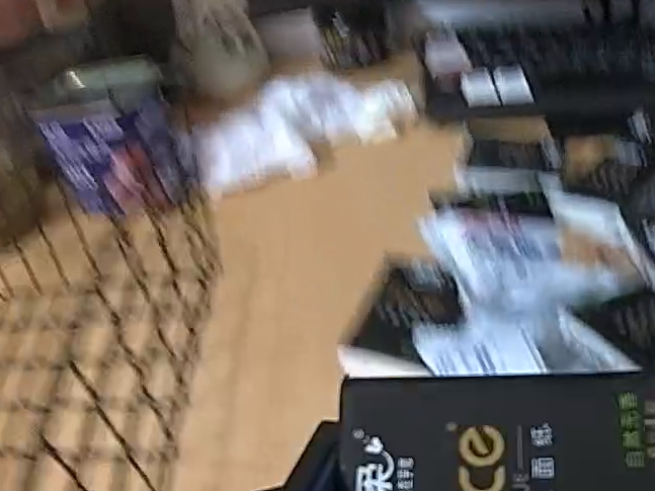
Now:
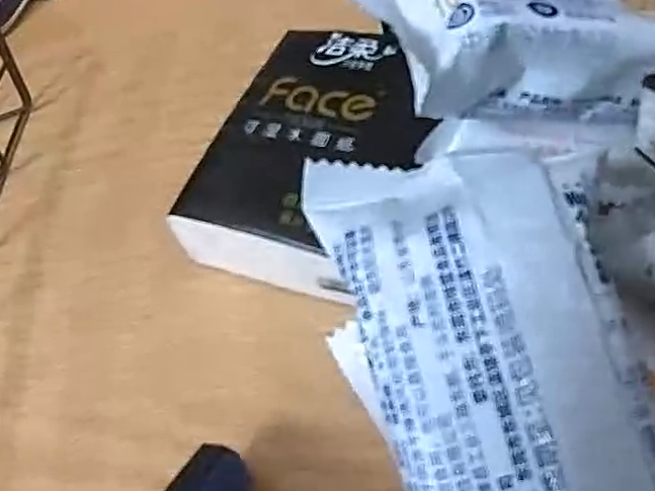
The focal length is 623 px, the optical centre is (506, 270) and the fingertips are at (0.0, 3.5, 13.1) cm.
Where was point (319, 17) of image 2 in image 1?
[402, 241]
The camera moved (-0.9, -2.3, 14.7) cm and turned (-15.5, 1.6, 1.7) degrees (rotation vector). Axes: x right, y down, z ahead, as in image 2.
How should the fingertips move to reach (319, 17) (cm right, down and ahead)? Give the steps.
In image 1: (402, 241)
Lens distortion: too large to triangulate
Estimated depth ≈ 17.8 cm
Right of the camera ≈ -5.9 cm
Down from the camera ≈ -8.0 cm
From the fingertips = (right, down, depth) − fingertips = (-5.9, -8.0, 17.8) − (0.0, 3.5, 13.1) = (-5.9, -11.5, 4.7) cm
Between the fingers? no
